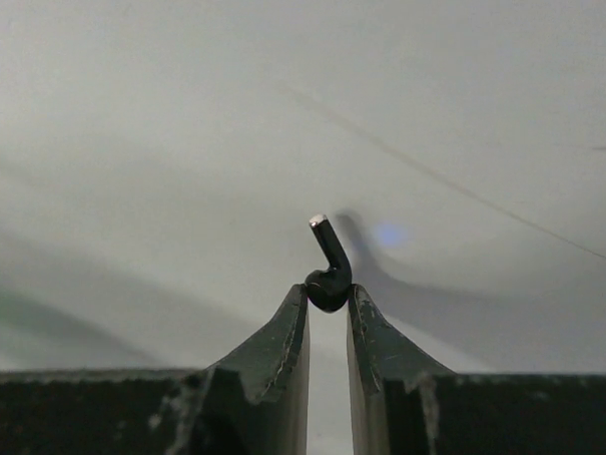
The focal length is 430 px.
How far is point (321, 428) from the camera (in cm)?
22.0
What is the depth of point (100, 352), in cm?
21.4
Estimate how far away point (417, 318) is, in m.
0.166
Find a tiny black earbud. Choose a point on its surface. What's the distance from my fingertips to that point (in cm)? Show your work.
Where the fingertips would meet: pixel (329, 292), depth ≈ 14.9 cm
Tiny black earbud: pixel (329, 283), depth ≈ 13.8 cm
Ahead = object depth - fingertip depth = 13.8 - 14.9 = -1.1 cm
Right of the fingertips ≈ 0.0 cm
Down from the fingertips ≈ -0.4 cm
Total distance = sqrt(ahead^2 + right^2 + down^2) = sqrt((-1.1)^2 + 0.0^2 + (-0.4)^2) = 1.2 cm
